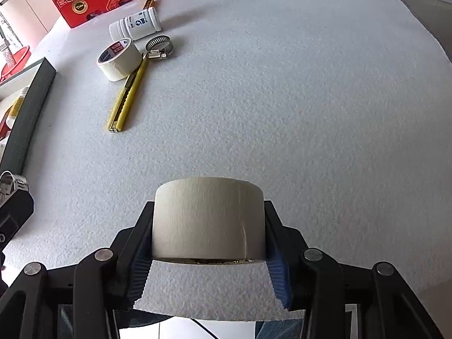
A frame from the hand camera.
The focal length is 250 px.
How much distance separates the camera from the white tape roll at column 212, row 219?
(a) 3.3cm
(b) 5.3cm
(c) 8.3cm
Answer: (c)
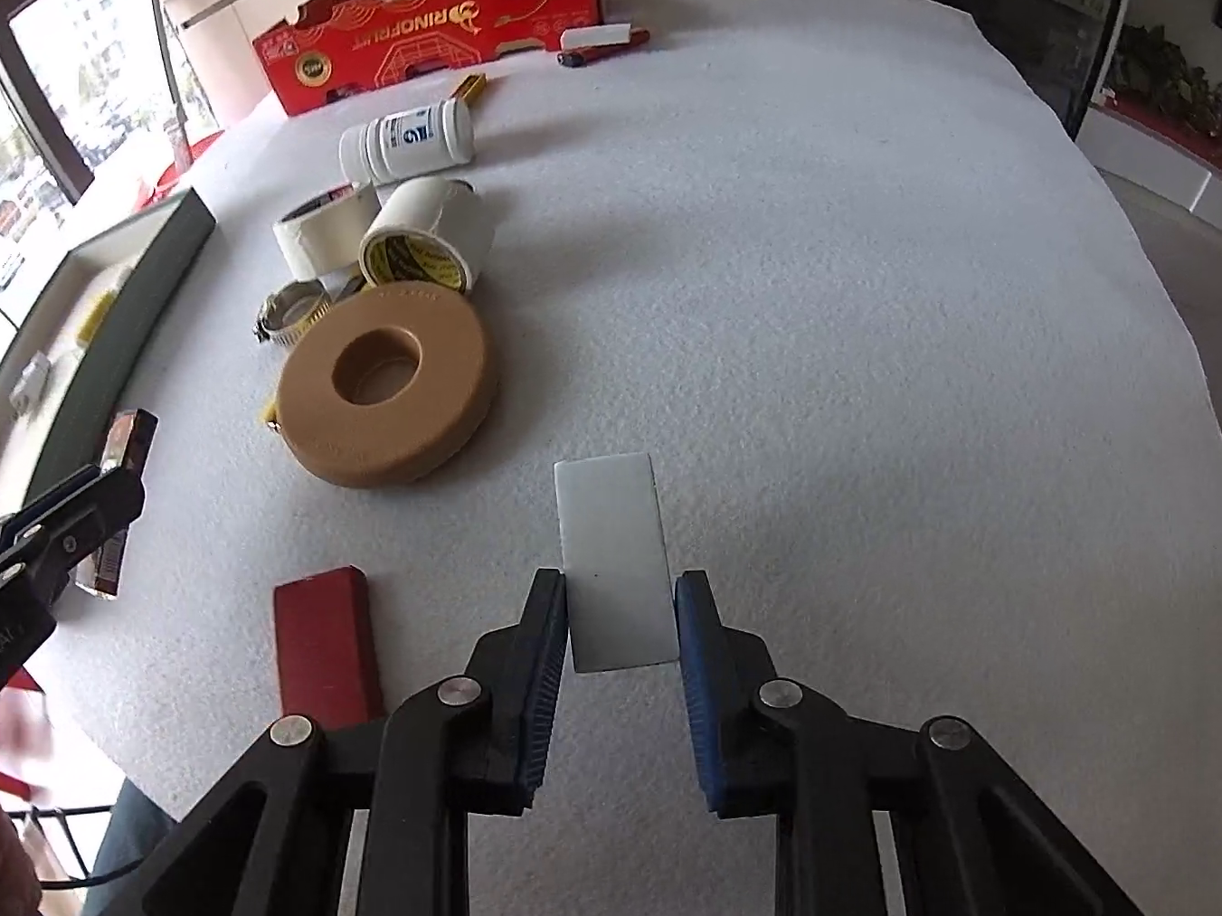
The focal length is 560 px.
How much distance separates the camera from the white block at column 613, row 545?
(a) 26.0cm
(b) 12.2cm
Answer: (b)
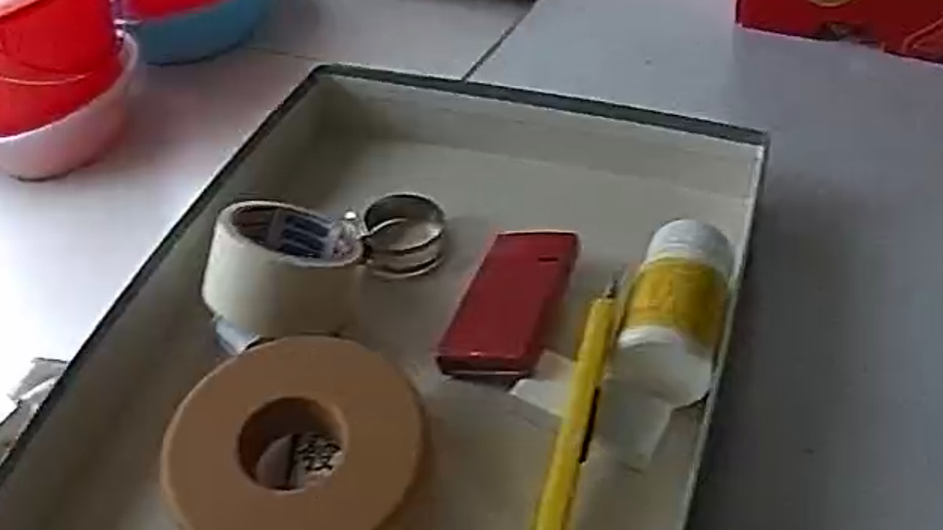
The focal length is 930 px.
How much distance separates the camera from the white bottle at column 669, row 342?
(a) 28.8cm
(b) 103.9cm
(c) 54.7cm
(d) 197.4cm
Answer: (a)
